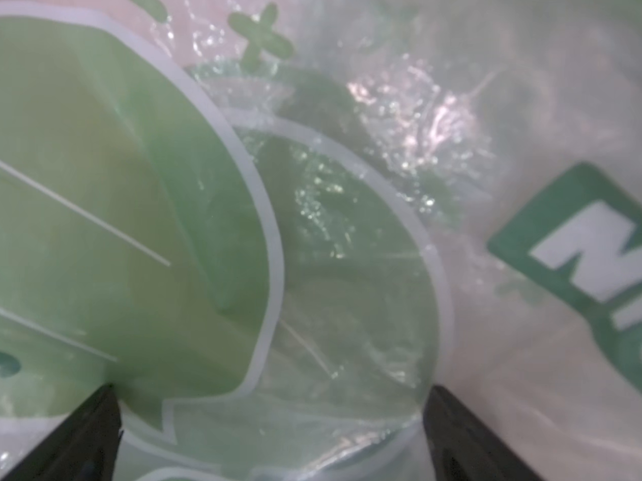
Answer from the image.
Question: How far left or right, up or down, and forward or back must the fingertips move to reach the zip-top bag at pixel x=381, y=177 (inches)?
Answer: Right by 1.1 inches, up by 2.2 inches and forward by 0.9 inches

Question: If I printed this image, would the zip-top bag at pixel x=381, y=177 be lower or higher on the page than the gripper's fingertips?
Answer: Higher

